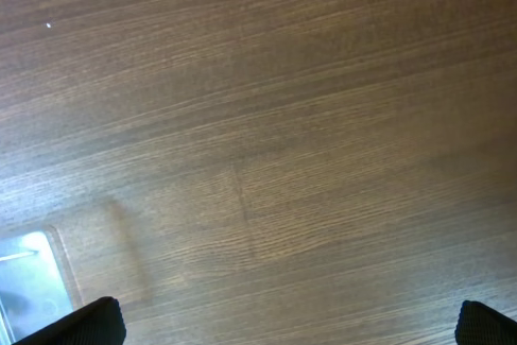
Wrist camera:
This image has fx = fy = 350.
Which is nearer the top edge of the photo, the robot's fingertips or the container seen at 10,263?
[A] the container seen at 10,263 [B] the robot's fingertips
[A]
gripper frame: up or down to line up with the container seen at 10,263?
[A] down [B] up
[A]
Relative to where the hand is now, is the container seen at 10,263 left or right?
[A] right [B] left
[B]
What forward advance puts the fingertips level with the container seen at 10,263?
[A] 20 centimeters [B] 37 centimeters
[A]
